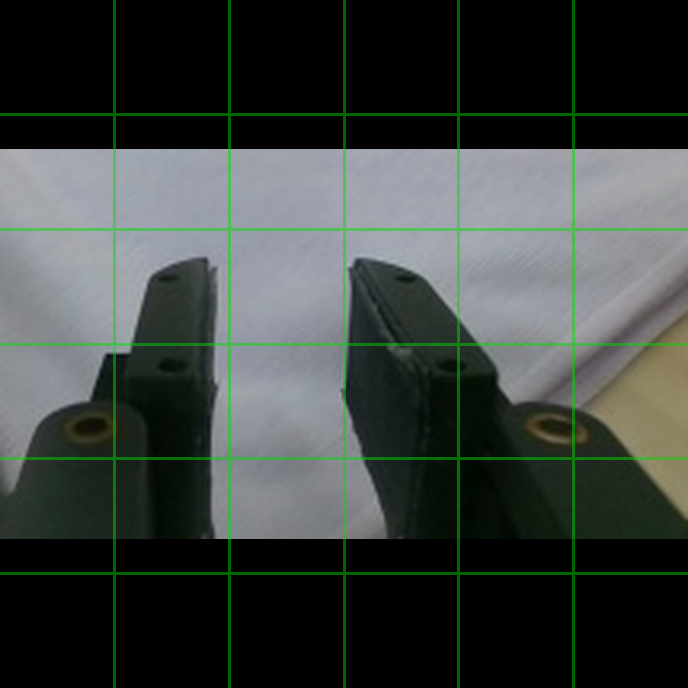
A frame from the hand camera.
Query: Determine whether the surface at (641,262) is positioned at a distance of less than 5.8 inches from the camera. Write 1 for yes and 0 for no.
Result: 0
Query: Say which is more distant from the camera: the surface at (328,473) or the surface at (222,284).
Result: surface at (222,284)
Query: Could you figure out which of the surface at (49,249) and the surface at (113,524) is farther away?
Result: surface at (49,249)
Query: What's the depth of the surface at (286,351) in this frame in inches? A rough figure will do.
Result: 7
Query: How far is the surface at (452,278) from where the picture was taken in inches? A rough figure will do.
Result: 7
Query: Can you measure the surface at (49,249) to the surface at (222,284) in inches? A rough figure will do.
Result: 2
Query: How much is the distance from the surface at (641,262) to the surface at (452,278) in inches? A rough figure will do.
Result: 2
